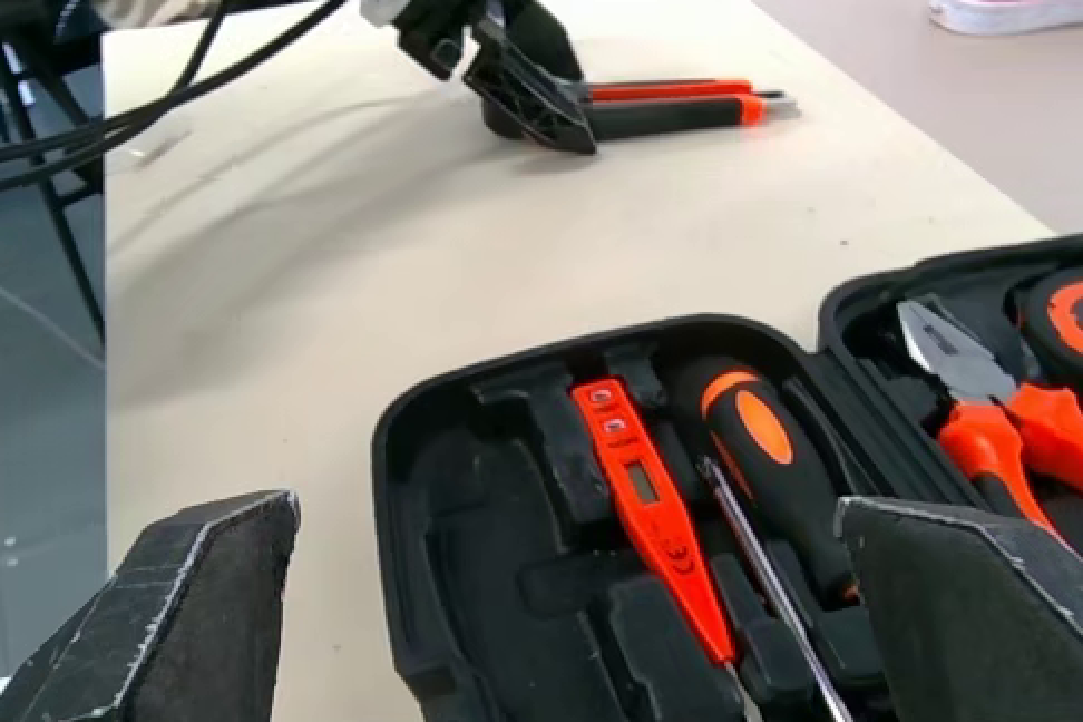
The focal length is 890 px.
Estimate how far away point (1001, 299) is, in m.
0.295
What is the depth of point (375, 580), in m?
0.267
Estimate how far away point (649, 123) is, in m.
0.427
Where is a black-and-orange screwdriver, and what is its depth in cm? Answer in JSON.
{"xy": [772, 455], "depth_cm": 25.5}
